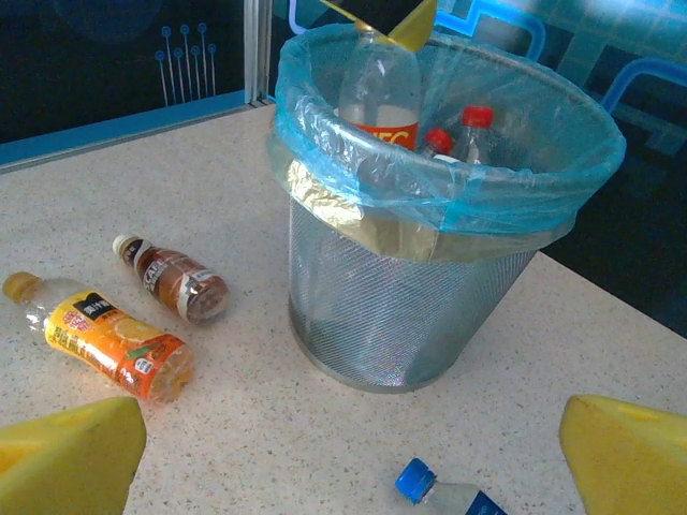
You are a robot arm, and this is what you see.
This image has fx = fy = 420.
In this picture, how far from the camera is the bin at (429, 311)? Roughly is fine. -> 33 centimetres
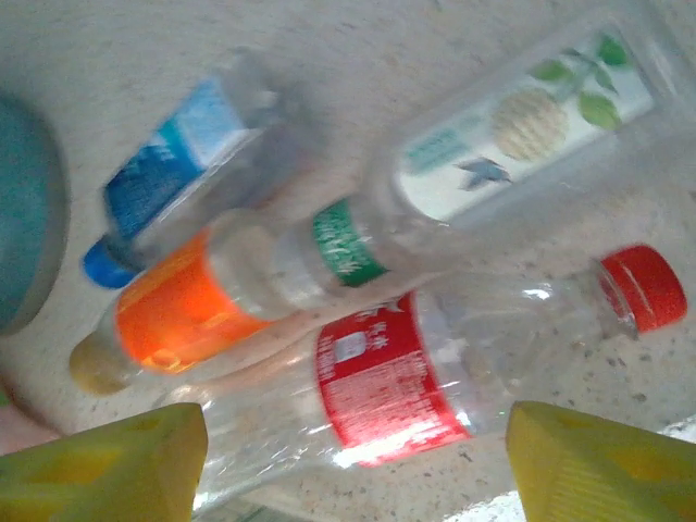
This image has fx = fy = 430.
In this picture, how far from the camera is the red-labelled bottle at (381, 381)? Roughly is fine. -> 15 centimetres
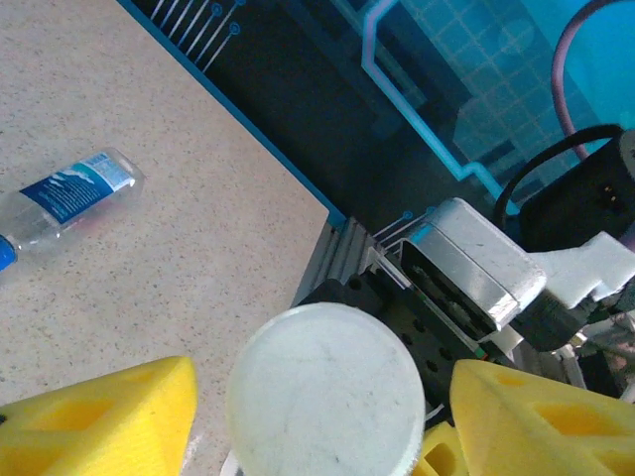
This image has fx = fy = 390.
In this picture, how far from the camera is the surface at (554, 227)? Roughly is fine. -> 18 centimetres
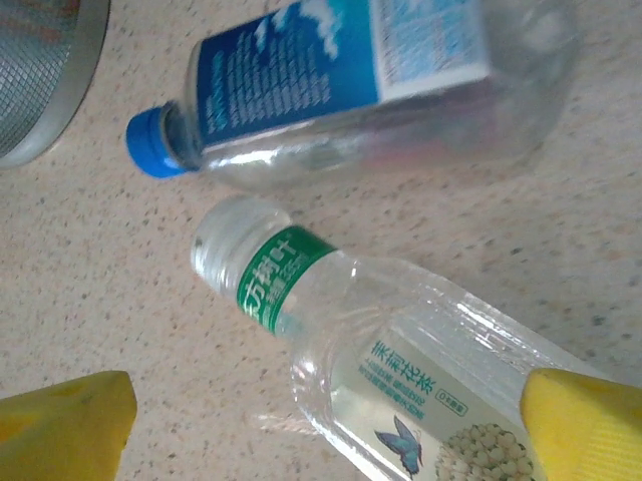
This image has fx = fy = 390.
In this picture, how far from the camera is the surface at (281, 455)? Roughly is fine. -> 18 centimetres
